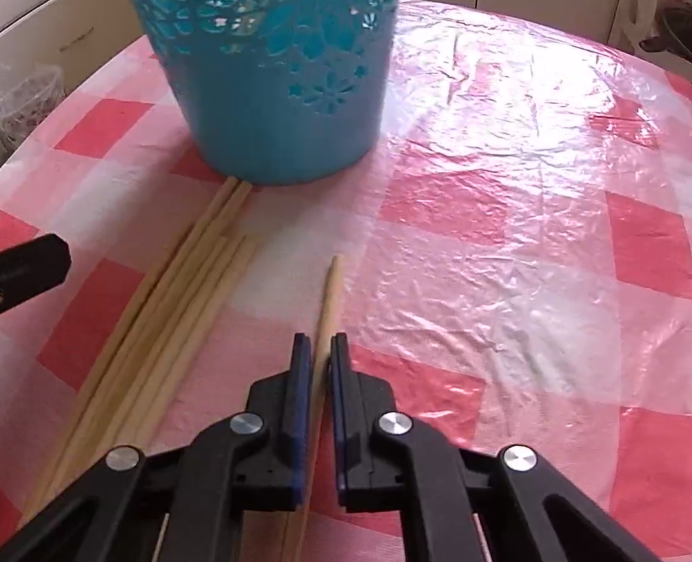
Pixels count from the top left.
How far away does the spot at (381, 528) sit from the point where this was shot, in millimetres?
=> Roughly 102 mm from the viewpoint.
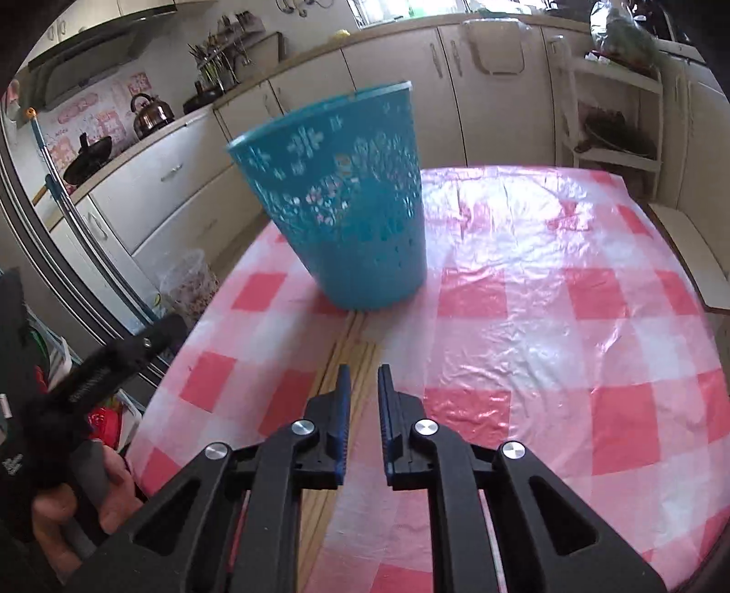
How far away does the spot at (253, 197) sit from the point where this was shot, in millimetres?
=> Roughly 1413 mm from the viewpoint.
